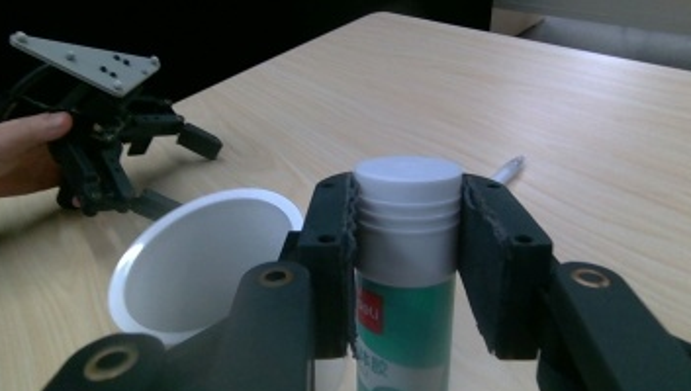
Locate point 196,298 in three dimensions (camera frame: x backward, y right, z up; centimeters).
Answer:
(-23.0, -7.8, -5.4)

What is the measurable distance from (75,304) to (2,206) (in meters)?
0.212

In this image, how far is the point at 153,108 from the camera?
0.405 metres

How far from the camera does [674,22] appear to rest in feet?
4.299

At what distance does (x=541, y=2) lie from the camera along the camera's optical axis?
1583 millimetres

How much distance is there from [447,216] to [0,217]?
49.5 centimetres

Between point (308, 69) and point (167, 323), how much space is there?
0.425m

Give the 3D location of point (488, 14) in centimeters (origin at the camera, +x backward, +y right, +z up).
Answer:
(-135.3, 47.0, 59.5)

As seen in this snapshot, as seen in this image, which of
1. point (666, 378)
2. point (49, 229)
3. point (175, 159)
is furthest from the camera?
point (175, 159)

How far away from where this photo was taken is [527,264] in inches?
2.66

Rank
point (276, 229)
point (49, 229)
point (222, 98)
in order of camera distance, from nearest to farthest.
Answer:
point (276, 229) < point (49, 229) < point (222, 98)

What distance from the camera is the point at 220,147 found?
42.3 centimetres

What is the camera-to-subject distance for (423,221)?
89 mm

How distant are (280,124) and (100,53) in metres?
0.184

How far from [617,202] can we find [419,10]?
1045mm

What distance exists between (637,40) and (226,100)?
179.8 centimetres

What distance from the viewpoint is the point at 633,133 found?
334 mm

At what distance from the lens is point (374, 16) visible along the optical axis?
0.679m

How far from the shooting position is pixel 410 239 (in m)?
0.090

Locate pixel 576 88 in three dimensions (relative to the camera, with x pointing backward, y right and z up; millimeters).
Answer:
(-401, 227, 105)

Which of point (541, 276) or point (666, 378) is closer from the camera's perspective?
point (666, 378)

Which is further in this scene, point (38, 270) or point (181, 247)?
point (38, 270)
